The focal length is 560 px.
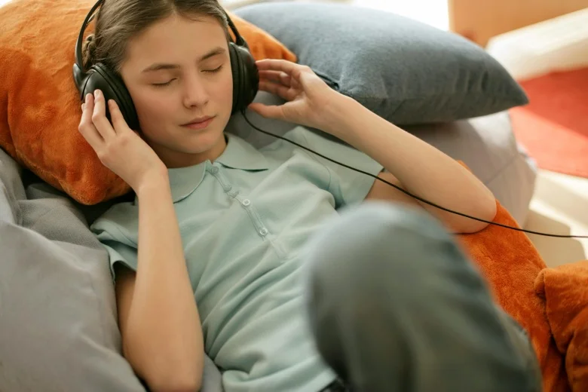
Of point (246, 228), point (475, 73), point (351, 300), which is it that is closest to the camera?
point (351, 300)

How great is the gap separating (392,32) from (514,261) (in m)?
0.58

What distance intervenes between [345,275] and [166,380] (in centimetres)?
46

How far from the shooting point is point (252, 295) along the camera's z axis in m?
0.90

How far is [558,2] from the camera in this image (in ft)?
8.80

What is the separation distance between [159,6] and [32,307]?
20.3 inches

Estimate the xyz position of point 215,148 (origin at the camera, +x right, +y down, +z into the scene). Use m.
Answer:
(-0.15, -0.09, 1.09)

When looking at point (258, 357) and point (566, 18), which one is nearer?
point (258, 357)

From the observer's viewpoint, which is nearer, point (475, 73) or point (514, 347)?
point (514, 347)

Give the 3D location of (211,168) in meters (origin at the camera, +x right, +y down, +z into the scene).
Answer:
(-0.15, -0.05, 1.04)

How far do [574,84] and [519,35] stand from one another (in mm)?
466

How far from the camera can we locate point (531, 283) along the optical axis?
3.11 feet

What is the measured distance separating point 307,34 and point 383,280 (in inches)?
40.1

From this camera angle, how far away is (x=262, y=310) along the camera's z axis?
2.86 feet

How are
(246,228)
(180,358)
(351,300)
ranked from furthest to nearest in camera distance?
(246,228), (180,358), (351,300)

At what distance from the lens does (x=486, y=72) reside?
50.3 inches

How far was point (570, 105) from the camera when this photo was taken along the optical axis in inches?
86.0

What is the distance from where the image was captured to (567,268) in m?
0.89

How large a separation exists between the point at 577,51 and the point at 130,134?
88.8 inches

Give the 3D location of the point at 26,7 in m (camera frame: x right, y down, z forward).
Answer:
(-0.52, -0.37, 1.08)

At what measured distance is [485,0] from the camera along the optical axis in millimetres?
2631

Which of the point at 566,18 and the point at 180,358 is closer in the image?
the point at 180,358

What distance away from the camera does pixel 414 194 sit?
39.3 inches
